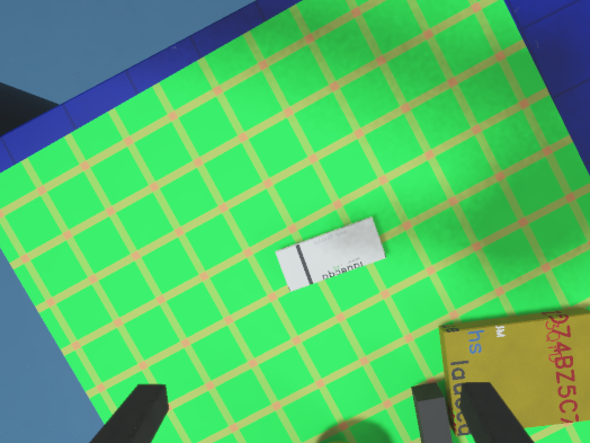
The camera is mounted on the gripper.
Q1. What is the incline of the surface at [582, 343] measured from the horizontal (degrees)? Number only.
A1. 0

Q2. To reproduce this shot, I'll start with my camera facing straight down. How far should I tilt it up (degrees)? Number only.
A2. 6

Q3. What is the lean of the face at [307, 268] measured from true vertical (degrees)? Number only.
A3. 90

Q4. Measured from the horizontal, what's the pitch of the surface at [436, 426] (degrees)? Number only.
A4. 0

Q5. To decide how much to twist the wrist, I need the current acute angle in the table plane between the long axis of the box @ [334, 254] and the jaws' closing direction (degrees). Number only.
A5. 19

